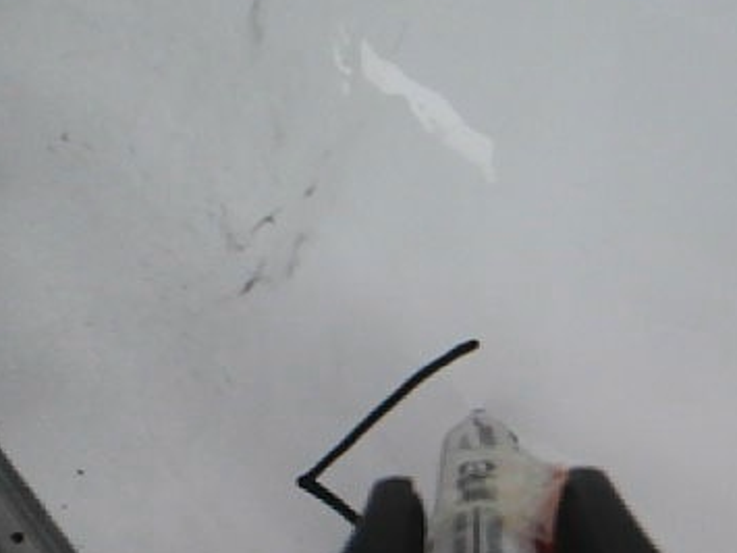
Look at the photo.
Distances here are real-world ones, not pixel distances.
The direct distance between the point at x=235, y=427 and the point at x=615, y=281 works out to 10.5 cm.
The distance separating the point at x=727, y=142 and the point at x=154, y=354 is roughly 15.7 cm.
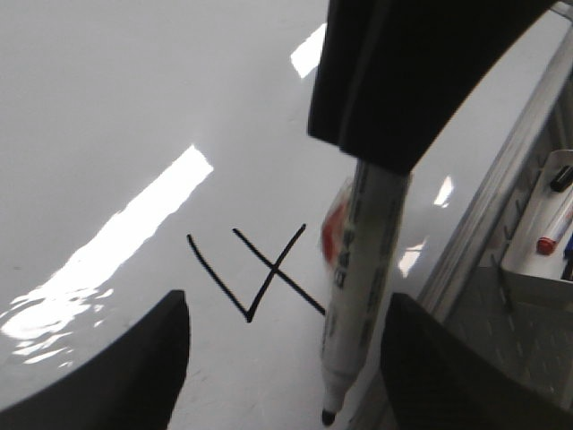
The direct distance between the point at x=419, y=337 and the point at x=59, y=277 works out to 19.2 cm.
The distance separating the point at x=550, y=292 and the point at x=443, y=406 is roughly 39.5 cm.
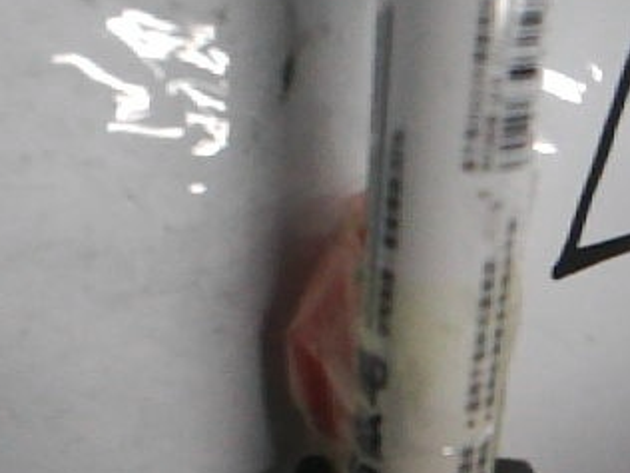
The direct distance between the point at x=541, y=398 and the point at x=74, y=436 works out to 6.7 cm.
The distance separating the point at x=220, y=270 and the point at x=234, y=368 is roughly 1.3 cm.
